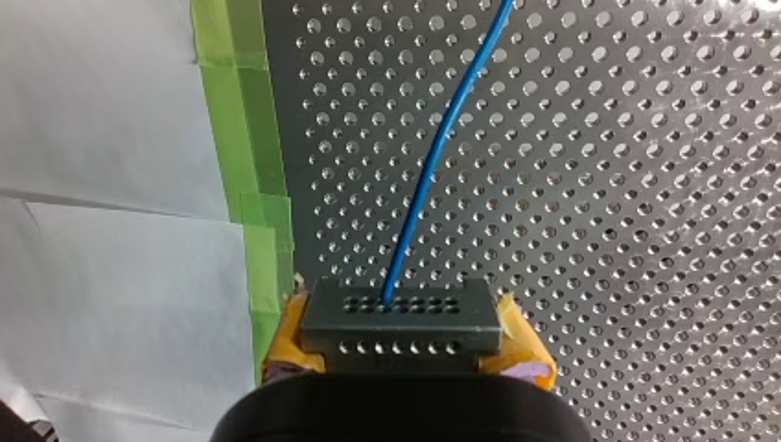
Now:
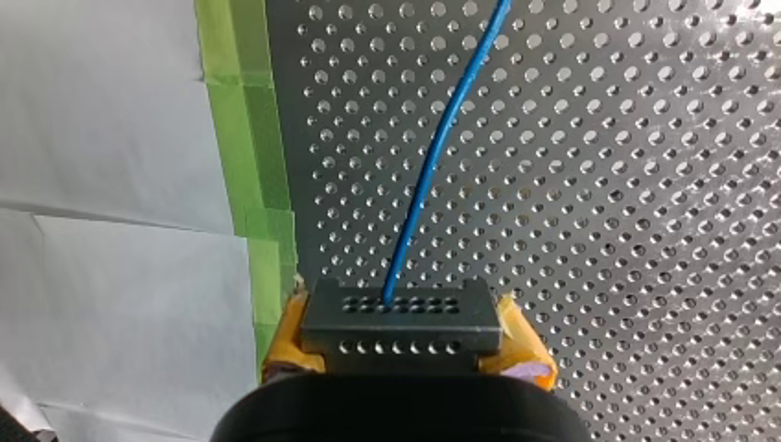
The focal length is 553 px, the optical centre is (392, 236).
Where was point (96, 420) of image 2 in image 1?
[93, 411]
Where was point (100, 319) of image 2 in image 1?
[95, 308]
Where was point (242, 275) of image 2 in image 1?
[238, 262]
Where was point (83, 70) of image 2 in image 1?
[74, 53]
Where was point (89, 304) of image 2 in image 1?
[83, 293]
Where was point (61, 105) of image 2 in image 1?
[52, 89]
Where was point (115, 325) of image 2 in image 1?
[110, 313]
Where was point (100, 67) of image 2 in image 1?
[91, 49]
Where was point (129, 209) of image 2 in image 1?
[123, 195]
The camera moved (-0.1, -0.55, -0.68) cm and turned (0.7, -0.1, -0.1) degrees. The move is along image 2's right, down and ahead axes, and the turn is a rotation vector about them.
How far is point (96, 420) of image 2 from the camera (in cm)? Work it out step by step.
Match in image 1: (93, 411)
Lens distortion: small
Without the rotation = (93, 411) rotated by (-0.7, 0.1, 0.1) degrees = (93, 418)
Disparity in x = 93 - 96 = -3 px, too small to triangulate
Depth by eye ≈ 60.2 cm
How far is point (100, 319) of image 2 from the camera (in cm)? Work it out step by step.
Match in image 1: (95, 308)
Lens distortion: small
Without the rotation = (95, 308) rotated by (-0.7, 0.1, 0.1) degrees = (96, 314)
Disparity in y = 314 - 319 = -5 px, too small to triangulate
Depth by eye ≈ 52.3 cm
